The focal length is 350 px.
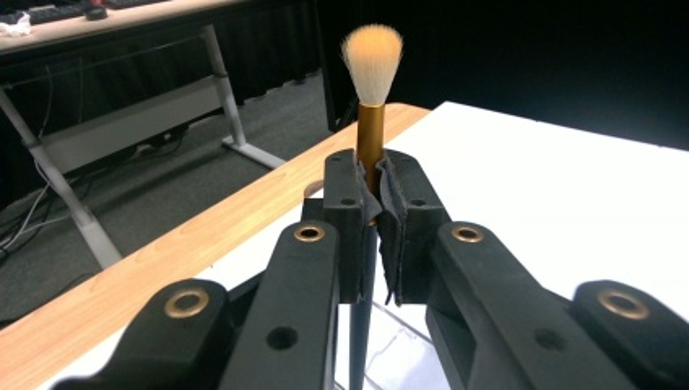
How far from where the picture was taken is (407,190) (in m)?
0.090

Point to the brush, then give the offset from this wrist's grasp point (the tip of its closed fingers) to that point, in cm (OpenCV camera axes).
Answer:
[371, 122], offset (-0.2, -2.4, -0.6)

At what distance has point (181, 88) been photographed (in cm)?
152.9

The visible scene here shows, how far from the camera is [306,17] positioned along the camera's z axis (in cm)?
237.8

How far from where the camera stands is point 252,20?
6.783ft

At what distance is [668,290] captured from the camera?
24.6cm

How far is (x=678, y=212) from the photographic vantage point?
30.6cm

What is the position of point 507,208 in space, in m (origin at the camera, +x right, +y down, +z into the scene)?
(0.152, 0.012, 0.328)

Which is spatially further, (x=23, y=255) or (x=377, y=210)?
(x=23, y=255)

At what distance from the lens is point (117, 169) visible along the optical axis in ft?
5.803

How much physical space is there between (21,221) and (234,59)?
129.8 cm

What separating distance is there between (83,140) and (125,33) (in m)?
0.695

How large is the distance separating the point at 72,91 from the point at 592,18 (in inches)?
64.32

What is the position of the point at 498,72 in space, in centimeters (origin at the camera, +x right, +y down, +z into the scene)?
(35.7, -28.7, 81.7)

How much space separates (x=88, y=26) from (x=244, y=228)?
84.7 centimetres

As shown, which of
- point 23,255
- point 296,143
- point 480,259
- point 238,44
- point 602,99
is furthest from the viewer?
point 238,44

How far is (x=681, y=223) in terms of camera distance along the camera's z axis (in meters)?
0.296

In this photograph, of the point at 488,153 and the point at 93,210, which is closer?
the point at 488,153
